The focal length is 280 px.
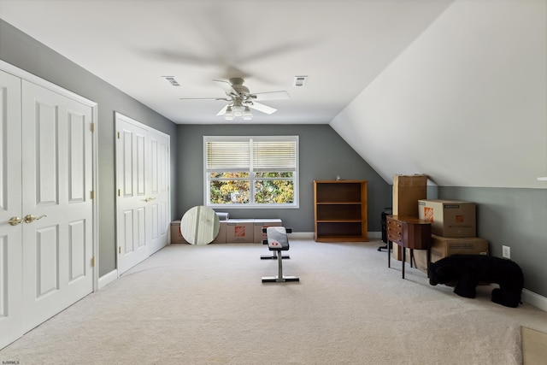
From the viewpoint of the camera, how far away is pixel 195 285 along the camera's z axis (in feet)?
11.0

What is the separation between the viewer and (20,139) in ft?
7.44

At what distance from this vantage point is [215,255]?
478 centimetres

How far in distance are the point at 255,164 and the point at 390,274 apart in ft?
11.5

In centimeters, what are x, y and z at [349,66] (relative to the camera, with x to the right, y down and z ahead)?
(82, -125, 304)

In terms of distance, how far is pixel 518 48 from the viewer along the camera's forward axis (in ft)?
6.18

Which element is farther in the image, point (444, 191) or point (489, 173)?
point (444, 191)

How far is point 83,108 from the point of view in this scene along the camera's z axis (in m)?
3.06

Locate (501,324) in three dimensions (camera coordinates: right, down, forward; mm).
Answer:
(1955, 1218, 2432)

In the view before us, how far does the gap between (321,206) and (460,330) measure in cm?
385

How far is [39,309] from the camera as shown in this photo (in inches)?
96.9

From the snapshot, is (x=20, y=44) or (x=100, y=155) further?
(x=100, y=155)

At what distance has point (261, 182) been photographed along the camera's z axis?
627 cm

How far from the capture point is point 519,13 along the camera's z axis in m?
1.72

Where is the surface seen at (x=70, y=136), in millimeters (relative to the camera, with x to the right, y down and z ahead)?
(-2040, -464, 2848)

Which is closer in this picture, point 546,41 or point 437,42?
point 546,41

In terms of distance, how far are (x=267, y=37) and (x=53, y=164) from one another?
7.44 ft

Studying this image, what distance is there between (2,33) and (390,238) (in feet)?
15.0

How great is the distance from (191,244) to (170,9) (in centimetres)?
438

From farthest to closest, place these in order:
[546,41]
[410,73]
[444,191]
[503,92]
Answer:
[444,191] > [410,73] > [503,92] > [546,41]

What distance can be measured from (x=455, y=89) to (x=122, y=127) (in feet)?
12.9

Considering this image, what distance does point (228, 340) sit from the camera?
221 centimetres

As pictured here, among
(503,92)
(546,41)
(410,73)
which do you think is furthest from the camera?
(410,73)
